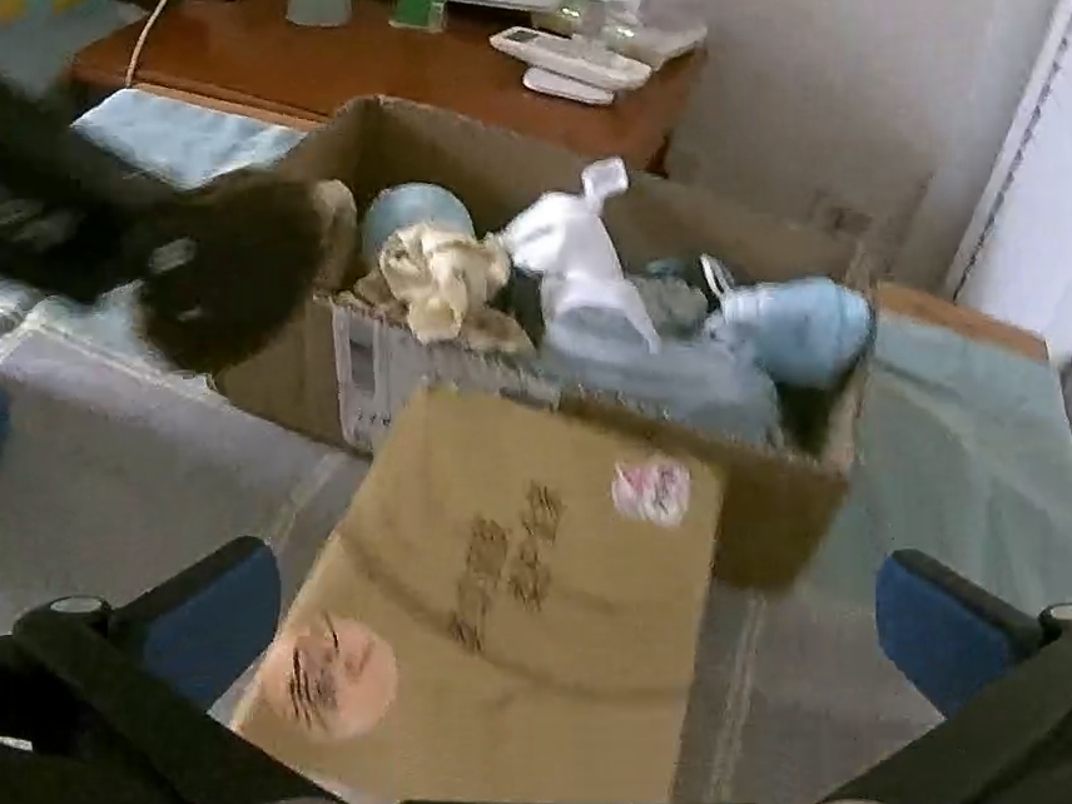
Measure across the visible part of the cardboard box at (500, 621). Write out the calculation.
True span ≈ 9.2 cm
Opposite edges: (314, 566), (692, 679)
Apparent span = √((692 − 314)² + (679 − 566)²) = 395 px
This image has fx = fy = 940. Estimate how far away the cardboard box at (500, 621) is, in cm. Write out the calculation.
Depth = focal length × true span ÷ apparent span = 940 × 9.2 ÷ 395 = 21.9 cm
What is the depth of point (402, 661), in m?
0.19
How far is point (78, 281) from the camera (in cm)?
10.7
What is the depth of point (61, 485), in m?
0.28
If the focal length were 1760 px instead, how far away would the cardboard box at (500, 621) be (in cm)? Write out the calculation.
Depth = focal length × true span ÷ apparent span = 1760 × 9.2 ÷ 395 = 41.0 cm
